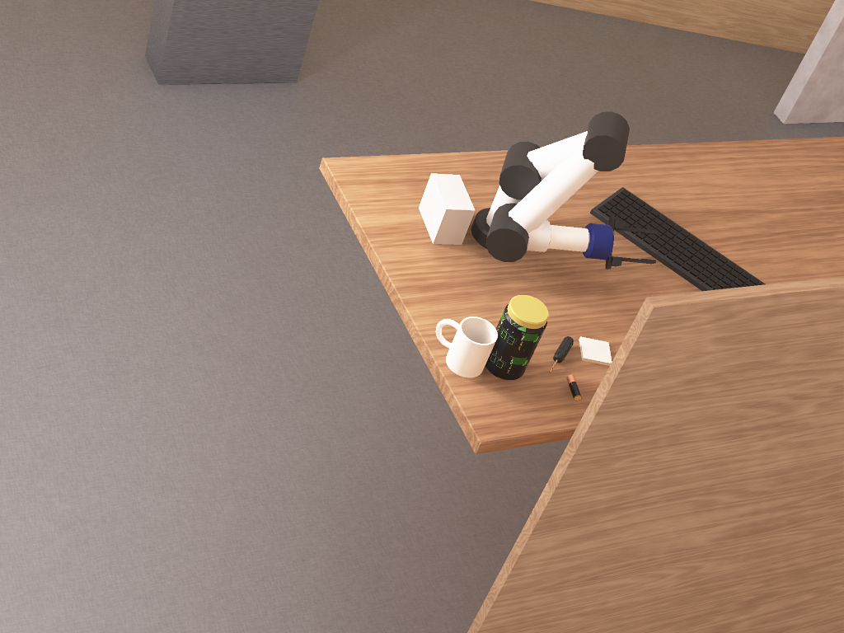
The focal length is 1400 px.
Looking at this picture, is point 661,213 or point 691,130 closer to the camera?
point 661,213

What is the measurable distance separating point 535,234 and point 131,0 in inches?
87.66

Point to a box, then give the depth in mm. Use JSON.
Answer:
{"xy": [446, 208], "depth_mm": 2600}

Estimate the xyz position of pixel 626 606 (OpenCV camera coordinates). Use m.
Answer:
(0.369, 0.523, 2.532)

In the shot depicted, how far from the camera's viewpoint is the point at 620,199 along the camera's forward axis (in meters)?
2.913

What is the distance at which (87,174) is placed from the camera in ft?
12.103

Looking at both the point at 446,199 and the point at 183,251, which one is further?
the point at 183,251

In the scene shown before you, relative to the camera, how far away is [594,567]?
236.1 centimetres

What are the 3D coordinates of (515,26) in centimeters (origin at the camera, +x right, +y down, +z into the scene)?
(32.6, -101.0, 489.3)

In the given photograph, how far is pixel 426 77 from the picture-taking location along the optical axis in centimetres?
449.7

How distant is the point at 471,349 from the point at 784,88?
123.86 inches

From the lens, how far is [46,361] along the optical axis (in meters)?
3.184

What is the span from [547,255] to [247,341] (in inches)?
38.14

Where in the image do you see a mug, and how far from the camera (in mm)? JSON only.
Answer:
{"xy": [468, 345], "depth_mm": 2371}

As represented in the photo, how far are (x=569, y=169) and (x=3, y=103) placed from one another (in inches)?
75.26

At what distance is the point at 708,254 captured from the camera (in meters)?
2.865

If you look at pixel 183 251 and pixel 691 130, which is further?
pixel 691 130

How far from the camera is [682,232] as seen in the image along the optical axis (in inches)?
113.80

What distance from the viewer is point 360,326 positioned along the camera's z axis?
11.691 ft
